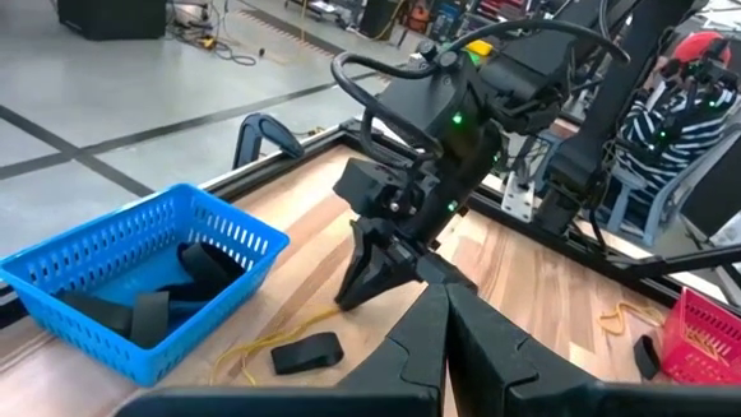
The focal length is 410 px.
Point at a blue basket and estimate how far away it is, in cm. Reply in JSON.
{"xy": [109, 260], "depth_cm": 30.8}
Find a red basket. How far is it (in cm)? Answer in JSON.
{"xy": [704, 357], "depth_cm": 45.0}
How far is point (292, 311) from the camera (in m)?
0.36
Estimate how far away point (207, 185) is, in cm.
44.0
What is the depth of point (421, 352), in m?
0.07
